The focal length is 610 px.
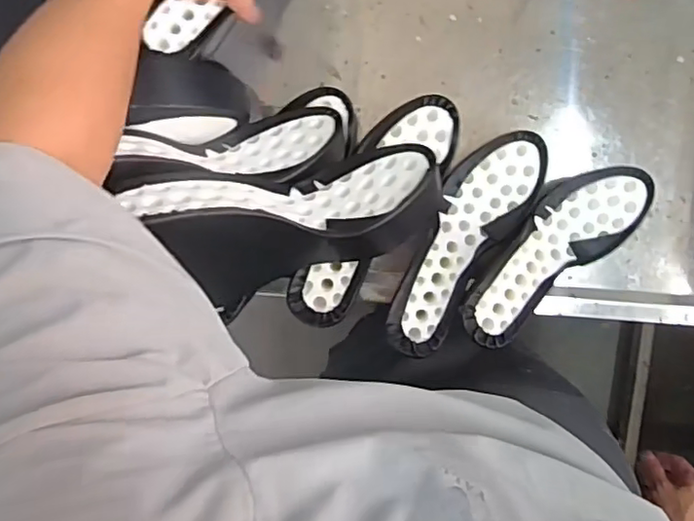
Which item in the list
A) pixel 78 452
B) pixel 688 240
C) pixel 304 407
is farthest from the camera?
pixel 688 240

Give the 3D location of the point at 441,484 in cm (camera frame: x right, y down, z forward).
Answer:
(4.8, 11.0, 30.1)

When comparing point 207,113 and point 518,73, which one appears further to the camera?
point 518,73

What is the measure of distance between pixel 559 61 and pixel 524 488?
48.1 cm

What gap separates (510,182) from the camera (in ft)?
2.029

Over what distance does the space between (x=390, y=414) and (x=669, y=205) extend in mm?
480

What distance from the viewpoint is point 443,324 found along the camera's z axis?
1.850 ft

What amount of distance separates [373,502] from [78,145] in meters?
0.267

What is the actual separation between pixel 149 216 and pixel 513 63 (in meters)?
0.413

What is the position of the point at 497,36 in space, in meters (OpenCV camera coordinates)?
(0.166, -0.248, 0.646)

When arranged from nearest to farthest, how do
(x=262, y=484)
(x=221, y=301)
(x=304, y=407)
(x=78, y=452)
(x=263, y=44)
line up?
(x=78, y=452)
(x=262, y=484)
(x=304, y=407)
(x=221, y=301)
(x=263, y=44)

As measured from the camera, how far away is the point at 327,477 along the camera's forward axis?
0.282 m

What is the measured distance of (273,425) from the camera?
0.998 ft

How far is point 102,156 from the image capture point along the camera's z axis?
41.7 cm

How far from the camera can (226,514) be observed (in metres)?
0.240

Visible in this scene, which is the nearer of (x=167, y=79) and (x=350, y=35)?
(x=167, y=79)

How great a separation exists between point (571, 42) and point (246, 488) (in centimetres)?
58.8

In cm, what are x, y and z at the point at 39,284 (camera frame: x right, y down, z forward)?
(-13.1, 1.0, 29.8)

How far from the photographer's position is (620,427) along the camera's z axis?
1.282 metres

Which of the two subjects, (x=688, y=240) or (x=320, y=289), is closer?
(x=320, y=289)

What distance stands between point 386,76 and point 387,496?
49.8 cm

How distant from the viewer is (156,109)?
0.546 metres

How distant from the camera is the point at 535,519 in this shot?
33.0 centimetres
